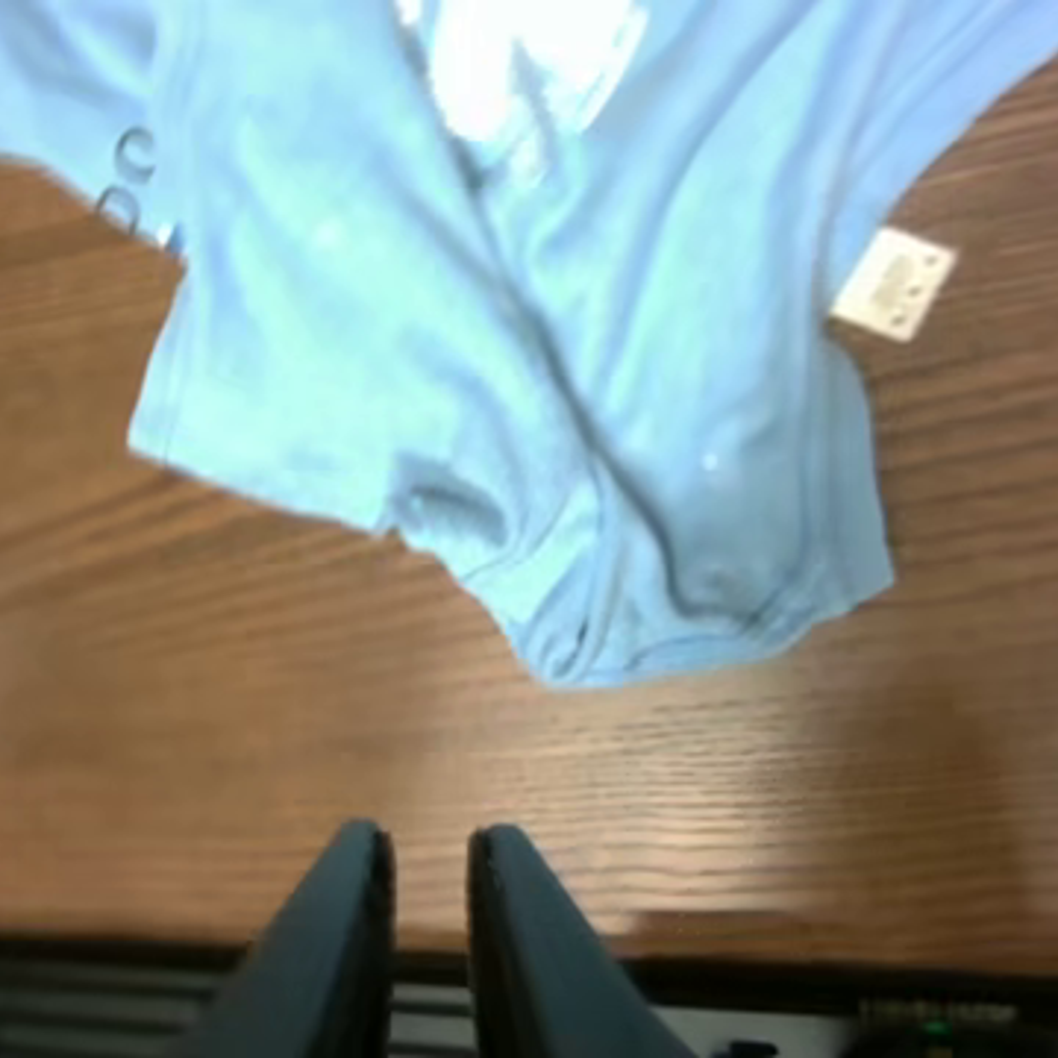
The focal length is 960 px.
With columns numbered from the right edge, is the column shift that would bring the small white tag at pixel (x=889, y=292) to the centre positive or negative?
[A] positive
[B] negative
[A]
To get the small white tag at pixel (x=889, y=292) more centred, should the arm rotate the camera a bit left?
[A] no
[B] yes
[A]
